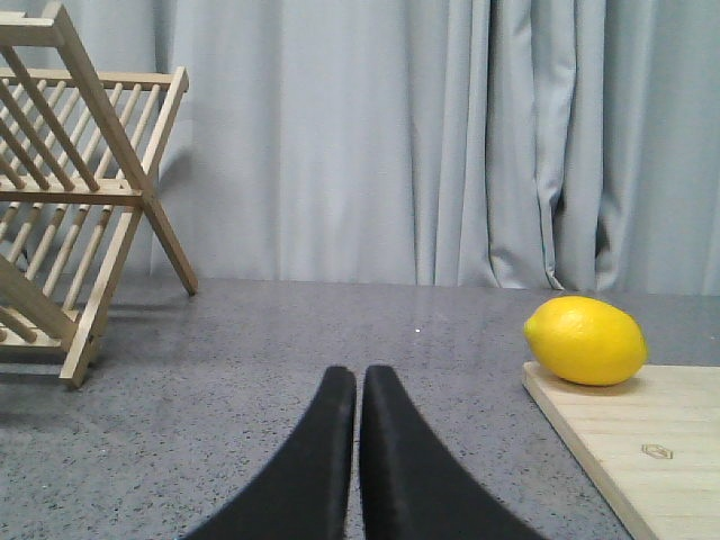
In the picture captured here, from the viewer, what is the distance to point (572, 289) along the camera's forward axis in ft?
2.58

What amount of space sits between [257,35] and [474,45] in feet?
0.92

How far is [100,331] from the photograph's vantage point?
46.8 centimetres

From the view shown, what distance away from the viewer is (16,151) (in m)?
0.49

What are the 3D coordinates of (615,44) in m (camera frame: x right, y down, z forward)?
(0.334, -0.265, 0.732)

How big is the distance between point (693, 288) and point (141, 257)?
784 millimetres

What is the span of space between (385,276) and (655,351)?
353 millimetres

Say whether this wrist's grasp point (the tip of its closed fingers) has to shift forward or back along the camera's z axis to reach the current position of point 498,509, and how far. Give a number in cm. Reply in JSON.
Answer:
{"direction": "back", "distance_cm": 4.8}

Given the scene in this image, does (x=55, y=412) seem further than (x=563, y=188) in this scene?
No

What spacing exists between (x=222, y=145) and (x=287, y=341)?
0.32 metres

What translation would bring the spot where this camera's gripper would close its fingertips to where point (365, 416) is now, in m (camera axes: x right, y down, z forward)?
(0.001, -0.003, -0.016)

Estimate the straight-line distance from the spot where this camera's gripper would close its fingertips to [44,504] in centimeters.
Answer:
26.2

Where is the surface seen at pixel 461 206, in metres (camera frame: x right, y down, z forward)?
(0.139, -0.056, 0.761)

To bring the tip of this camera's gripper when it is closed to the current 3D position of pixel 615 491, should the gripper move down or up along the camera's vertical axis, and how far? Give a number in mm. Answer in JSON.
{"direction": "down", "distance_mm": 96}

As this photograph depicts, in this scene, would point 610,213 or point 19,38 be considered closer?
point 19,38

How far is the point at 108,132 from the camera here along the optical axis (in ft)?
1.49

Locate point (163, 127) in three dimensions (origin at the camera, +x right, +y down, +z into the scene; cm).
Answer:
(-21.1, -12.8, 59.7)

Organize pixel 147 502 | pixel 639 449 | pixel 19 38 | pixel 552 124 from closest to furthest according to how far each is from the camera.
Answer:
pixel 147 502 < pixel 639 449 < pixel 19 38 < pixel 552 124

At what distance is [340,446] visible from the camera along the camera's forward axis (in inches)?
3.29

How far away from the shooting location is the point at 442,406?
417 millimetres

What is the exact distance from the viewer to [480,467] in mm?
339

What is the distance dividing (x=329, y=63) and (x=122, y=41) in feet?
0.87

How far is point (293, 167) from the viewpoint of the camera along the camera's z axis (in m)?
0.77

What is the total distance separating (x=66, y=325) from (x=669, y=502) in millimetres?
413

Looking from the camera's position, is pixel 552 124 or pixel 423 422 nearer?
pixel 423 422

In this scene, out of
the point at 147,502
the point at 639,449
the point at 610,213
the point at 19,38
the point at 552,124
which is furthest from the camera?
the point at 610,213

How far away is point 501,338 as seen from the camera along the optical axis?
0.57m
